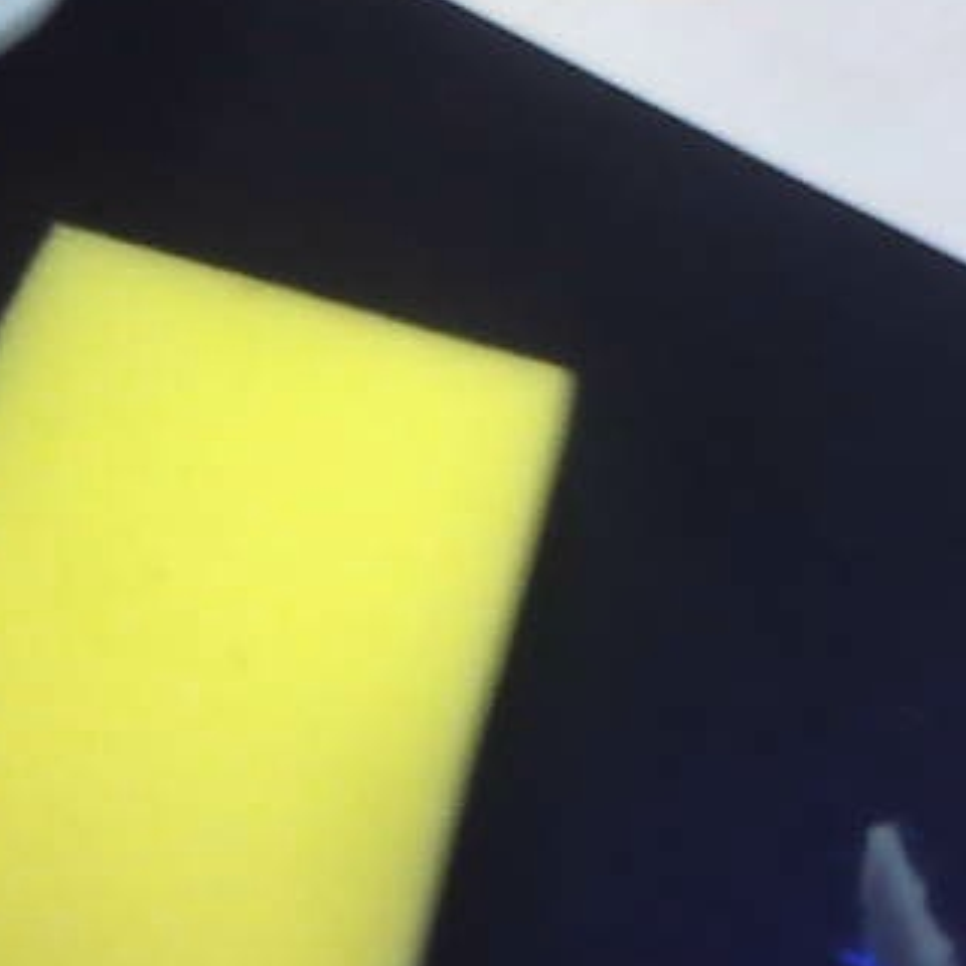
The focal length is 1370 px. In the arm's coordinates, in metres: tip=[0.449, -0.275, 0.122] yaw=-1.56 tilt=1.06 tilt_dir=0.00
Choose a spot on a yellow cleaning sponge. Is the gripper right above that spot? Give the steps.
Yellow cleaning sponge: pixel (128, 765)
Going straight down, the gripper lands at: (355, 934)
Gap right in the picture ≈ -0.024 m
Gap up in the picture ≈ 0.015 m
Picture right, in the arm's axes = (cos(yaw), sin(yaw)) = (cos(-1.56), sin(-1.56)) = (0.011, -1.000)
Picture up, in the arm's axes = (-sin(yaw), cos(yaw)) = (1.000, 0.011)
Move = gap right × picture right + gap up × picture up = -0.024 × (0.011, -1.000) + 0.015 × (1.000, 0.011) = (0.015, 0.024) m
New position = tip + move = (0.449, -0.275) + (0.015, 0.024) = (0.464, -0.251) m
Distance to move = √(0.015² + 0.024²) = 0.028 m
Lined up (within 0.02 m)? 0.028 ≥ 0.02, so no
